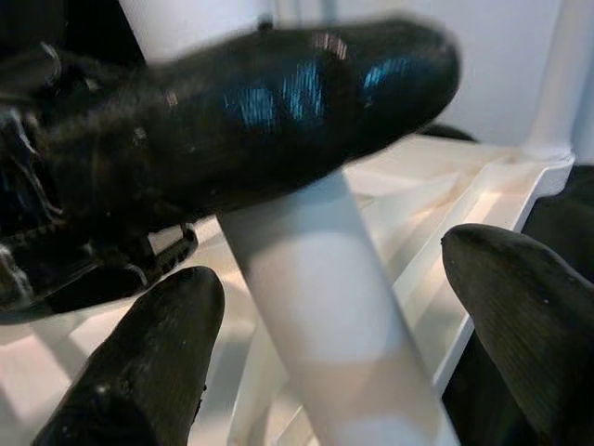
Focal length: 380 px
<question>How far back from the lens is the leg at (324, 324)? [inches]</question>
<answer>3.3 in</answer>
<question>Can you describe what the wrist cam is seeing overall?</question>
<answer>Dark, glossy robot fingers are close to the camera, around a smooth white tube. Behind it is a white ribbed plastic structure with another white post at the upper right. The surroundings are mostly dark, with a pale panel at the top.</answer>
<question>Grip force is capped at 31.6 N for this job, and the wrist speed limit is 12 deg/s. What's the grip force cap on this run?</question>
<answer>31.6 N</answer>
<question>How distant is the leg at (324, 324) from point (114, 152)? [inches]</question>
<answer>2.2 in</answer>
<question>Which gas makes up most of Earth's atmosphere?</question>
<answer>Nitrogen</answer>
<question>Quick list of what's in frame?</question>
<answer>Black gripper fingers, white tube, white ribbed frame, pale panel</answer>
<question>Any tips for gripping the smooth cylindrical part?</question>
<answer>Wrap the fingers around it and squeeze gently to avoid slipping.</answer>
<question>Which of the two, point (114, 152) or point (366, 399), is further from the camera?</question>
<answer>Point (366, 399)</answer>
